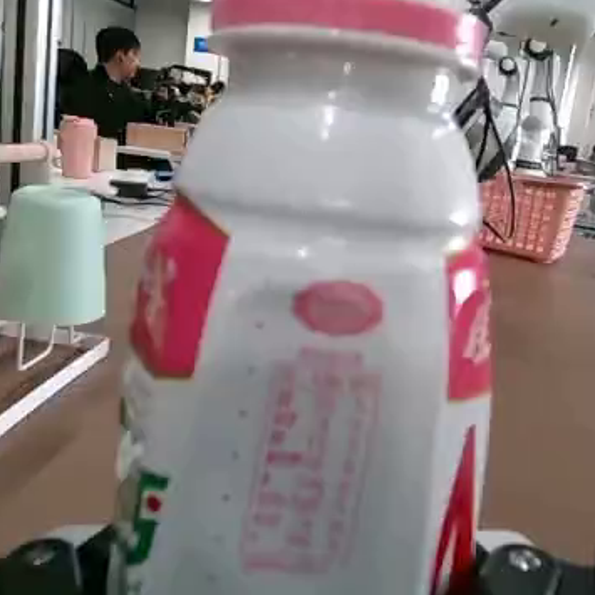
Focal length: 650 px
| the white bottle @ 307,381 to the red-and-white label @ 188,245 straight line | 2.4cm |
